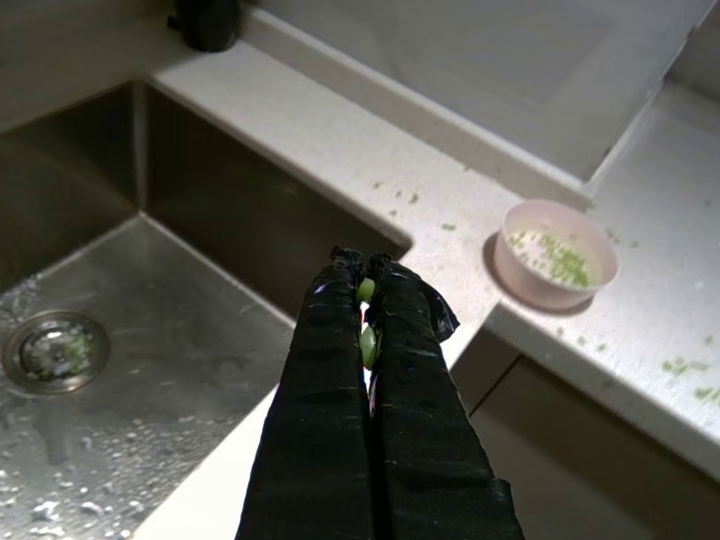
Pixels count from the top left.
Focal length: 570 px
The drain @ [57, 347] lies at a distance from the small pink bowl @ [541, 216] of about 22.5 inches.
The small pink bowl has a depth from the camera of 23.3 inches.
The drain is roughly 4.6 inches across.
